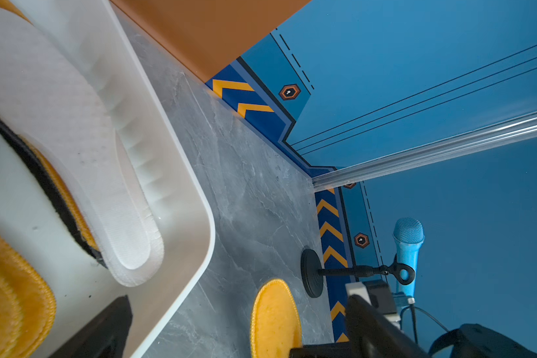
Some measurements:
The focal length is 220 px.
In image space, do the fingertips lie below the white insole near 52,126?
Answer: yes
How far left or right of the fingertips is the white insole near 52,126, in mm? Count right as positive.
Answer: -153
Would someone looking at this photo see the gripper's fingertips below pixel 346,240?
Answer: yes
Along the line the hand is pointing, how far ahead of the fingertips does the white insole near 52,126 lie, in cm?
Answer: 11.8
